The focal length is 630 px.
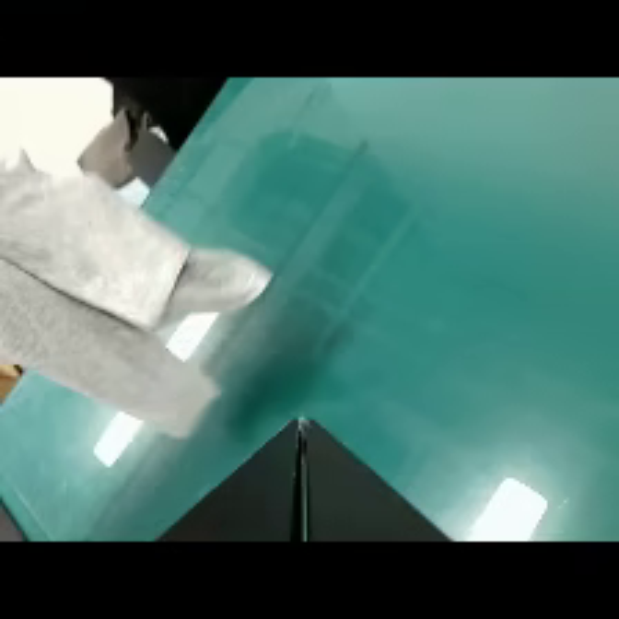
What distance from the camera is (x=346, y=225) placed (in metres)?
0.666

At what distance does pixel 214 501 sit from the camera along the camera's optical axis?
11.8 centimetres

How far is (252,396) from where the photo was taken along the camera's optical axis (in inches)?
25.15

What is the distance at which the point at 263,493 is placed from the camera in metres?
0.122

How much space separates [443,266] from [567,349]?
0.138 meters

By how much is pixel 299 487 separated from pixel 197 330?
59.2 centimetres

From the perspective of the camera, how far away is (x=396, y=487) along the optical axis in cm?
51.4

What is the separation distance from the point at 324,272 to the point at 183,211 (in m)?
0.265

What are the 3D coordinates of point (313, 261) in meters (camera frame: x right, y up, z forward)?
(0.047, 0.088, 0.670)

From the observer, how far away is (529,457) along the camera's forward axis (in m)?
0.467

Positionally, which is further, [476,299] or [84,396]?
[84,396]

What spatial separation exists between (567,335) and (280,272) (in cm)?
30.5

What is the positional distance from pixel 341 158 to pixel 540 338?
0.322 metres

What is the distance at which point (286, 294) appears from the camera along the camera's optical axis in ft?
2.207

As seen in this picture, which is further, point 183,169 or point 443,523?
point 183,169

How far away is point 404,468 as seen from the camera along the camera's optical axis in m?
0.517

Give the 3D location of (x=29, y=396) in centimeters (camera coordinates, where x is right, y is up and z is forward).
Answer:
(-32.0, -7.0, 84.8)

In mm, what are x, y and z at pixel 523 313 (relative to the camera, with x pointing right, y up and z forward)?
(207, 25, 517)

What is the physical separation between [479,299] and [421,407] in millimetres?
106

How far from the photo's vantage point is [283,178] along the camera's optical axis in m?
0.753

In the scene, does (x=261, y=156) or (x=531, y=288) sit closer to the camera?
(x=531, y=288)
